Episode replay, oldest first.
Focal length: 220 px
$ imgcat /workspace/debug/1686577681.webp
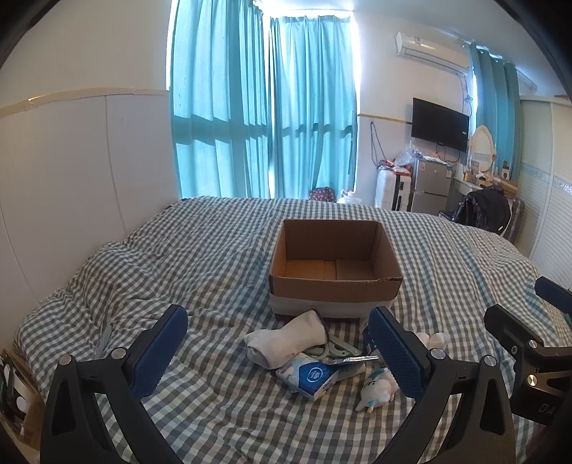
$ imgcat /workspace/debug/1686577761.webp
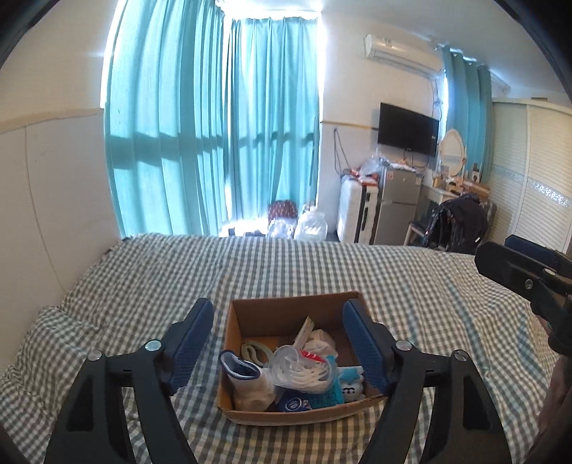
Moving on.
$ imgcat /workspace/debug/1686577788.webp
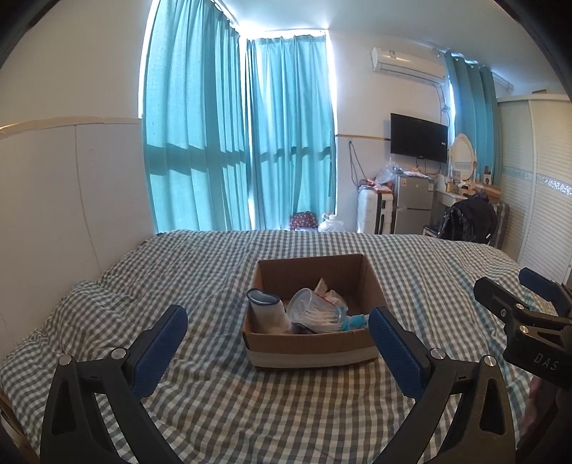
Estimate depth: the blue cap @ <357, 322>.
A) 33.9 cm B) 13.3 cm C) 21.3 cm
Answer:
A) 33.9 cm
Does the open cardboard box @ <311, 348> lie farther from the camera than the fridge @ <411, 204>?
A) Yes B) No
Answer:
B) No
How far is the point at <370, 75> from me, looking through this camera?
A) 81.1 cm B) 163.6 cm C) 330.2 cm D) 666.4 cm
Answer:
B) 163.6 cm
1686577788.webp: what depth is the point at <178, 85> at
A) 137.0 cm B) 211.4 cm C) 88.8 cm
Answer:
C) 88.8 cm
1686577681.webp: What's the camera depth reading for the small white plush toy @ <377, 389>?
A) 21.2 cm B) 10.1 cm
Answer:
A) 21.2 cm
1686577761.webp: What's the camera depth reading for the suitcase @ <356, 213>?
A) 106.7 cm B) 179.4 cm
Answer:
B) 179.4 cm
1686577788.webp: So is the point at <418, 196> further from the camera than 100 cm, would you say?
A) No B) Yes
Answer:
B) Yes
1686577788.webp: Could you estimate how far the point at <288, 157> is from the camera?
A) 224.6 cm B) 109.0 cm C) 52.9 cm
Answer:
A) 224.6 cm
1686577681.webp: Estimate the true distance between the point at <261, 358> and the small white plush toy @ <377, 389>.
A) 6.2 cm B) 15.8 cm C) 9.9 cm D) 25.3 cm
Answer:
B) 15.8 cm
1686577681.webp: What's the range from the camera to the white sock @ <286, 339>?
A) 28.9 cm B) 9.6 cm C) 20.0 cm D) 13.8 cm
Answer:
A) 28.9 cm
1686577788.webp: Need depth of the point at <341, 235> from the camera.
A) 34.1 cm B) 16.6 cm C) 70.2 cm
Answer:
C) 70.2 cm
